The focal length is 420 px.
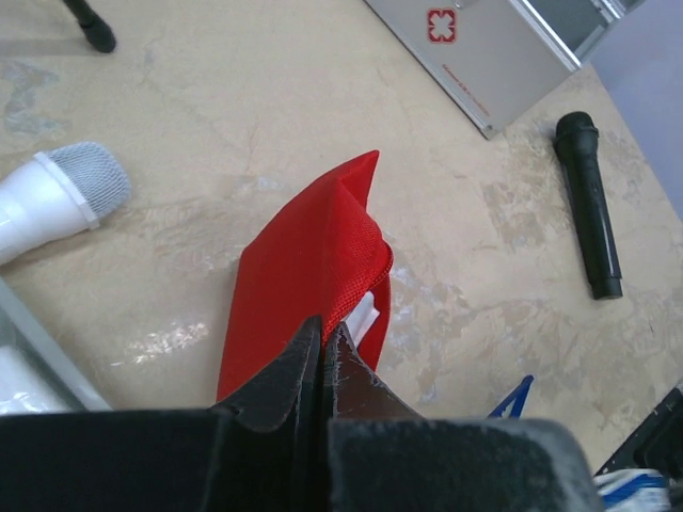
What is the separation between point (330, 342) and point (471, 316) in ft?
0.939

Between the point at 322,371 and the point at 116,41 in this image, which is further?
the point at 116,41

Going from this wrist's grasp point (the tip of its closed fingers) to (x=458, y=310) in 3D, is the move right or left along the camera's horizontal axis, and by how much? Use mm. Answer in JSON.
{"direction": "right", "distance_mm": 107}

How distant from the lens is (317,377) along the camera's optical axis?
9.6 centimetres

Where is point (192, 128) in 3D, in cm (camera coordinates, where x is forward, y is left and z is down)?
(31.6, 11.9, -10.0)

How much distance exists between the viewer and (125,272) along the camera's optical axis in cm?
26.2

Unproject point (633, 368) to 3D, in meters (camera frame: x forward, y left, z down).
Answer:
(0.459, -0.318, 0.122)

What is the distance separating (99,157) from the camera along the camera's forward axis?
236 mm

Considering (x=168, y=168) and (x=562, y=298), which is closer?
(x=168, y=168)

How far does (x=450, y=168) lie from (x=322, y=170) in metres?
0.149

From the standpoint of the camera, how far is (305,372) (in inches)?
3.72

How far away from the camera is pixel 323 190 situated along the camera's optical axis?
176mm

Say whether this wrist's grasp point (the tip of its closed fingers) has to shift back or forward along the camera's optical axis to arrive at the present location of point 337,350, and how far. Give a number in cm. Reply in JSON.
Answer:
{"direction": "back", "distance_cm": 3.8}

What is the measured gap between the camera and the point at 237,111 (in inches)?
13.33

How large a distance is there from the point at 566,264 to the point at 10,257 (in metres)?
0.492

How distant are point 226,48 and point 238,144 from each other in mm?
96

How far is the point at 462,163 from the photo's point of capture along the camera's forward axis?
441mm

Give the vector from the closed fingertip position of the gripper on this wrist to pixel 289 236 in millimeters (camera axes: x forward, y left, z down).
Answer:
(33, 17, -34)

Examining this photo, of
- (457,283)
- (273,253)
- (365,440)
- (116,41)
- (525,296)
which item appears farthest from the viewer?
(525,296)

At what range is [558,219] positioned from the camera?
487mm

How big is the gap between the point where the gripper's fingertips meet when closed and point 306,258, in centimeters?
2.9

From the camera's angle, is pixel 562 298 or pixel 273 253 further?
pixel 562 298

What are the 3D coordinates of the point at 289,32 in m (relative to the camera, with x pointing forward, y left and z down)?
(0.393, 0.056, -0.216)

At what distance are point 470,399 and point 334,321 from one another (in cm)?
26.5

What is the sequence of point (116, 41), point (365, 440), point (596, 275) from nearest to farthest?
1. point (365, 440)
2. point (116, 41)
3. point (596, 275)

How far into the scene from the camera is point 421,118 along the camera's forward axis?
435 mm

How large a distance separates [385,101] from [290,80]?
10.1 cm
